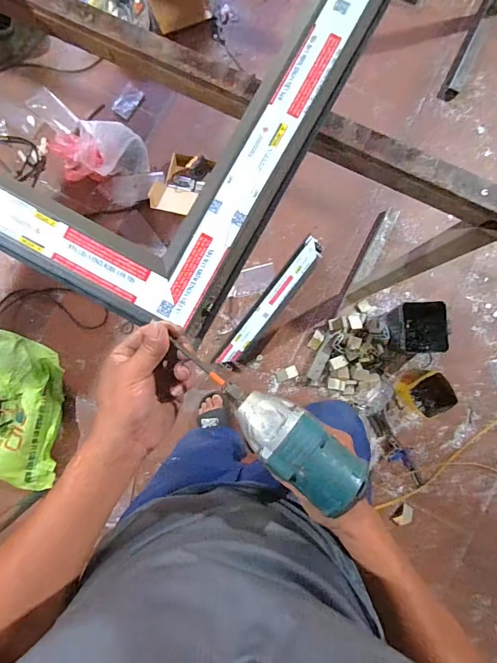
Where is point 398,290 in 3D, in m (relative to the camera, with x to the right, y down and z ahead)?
(0.520, -0.142, 1.387)

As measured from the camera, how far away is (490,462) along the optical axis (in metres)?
1.363

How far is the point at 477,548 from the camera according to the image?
135.6cm

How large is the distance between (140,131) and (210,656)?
1.560 m

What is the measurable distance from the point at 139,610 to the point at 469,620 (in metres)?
1.564

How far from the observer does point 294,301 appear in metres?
1.378

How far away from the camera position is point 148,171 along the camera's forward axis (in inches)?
54.69

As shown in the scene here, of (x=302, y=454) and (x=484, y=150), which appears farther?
(x=484, y=150)

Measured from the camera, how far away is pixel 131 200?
1.402 metres

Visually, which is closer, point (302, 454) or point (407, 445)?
point (302, 454)

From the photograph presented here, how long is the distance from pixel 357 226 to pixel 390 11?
0.773 m

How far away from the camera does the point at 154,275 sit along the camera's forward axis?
49.5 centimetres

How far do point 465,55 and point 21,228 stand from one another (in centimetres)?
158.2

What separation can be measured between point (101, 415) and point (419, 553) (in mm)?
1373

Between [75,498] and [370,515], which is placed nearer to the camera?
[75,498]

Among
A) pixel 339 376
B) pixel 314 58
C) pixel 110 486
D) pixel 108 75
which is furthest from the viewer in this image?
pixel 108 75

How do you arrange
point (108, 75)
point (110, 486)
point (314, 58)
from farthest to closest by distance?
point (108, 75)
point (314, 58)
point (110, 486)

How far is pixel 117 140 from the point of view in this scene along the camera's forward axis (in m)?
1.285

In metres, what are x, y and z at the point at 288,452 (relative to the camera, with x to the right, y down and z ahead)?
(0.033, 0.101, 0.335)

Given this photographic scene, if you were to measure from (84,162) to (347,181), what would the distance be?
854mm

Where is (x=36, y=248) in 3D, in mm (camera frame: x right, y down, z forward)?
(-263, -103, 496)

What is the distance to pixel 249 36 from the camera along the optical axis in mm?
1436

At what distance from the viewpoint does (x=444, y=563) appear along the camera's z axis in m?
1.346
